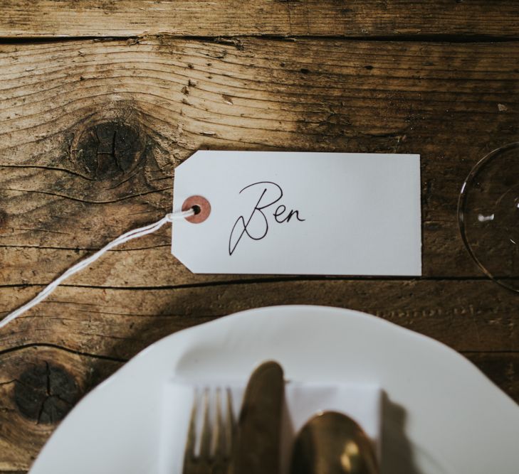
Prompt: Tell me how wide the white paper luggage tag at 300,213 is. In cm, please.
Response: 5.8 cm

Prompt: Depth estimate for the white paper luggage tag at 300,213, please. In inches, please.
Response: 13.2 in

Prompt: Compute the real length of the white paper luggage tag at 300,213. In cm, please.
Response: 12.0 cm

